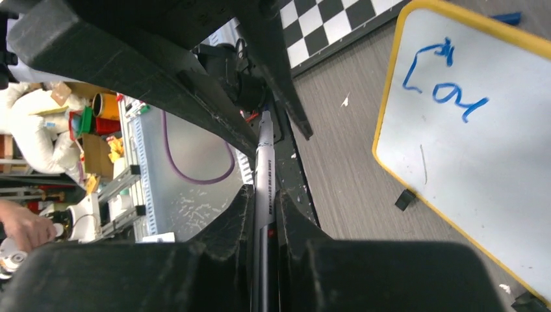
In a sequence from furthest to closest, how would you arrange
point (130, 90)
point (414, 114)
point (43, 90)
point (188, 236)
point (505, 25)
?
point (43, 90) → point (188, 236) → point (414, 114) → point (505, 25) → point (130, 90)

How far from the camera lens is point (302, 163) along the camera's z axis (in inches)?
17.73

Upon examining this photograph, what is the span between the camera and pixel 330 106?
422 mm

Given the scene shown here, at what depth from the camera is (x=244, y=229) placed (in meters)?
0.09

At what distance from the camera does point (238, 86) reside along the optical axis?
1.437ft

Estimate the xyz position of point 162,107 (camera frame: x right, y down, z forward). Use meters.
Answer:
(-0.046, -0.022, 0.119)

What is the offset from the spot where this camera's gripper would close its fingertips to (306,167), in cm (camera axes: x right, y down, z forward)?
(5.7, -0.6, 29.6)

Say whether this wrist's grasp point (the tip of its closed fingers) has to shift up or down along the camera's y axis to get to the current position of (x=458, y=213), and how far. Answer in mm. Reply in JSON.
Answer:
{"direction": "down", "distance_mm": 36}

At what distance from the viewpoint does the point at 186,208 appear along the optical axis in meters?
0.64

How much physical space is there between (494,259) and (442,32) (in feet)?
0.77

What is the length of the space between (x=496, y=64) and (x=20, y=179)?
4082mm

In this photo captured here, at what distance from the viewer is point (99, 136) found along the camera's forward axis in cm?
269.7

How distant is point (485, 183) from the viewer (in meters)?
0.23

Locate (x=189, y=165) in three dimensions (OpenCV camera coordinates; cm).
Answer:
(-18.9, 1.3, 64.3)

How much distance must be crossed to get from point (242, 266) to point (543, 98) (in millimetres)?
185

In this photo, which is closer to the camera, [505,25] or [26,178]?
[505,25]

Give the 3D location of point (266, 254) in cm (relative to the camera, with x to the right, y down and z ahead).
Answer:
(-0.2, 3.6, 10.6)

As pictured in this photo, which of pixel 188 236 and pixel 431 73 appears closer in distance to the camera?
pixel 431 73

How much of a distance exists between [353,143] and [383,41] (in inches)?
5.54

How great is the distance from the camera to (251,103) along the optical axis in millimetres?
481

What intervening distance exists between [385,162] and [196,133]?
0.43 m

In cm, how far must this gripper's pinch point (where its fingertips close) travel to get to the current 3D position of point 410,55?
15.6

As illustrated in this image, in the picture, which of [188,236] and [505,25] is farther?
[188,236]

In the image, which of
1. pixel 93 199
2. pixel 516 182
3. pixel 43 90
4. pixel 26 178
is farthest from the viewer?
pixel 26 178

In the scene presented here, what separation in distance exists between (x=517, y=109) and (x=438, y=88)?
0.05 m

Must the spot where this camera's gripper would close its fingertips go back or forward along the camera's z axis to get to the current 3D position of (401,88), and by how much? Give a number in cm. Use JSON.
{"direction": "forward", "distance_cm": 8.8}

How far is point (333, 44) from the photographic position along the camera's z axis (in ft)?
1.31
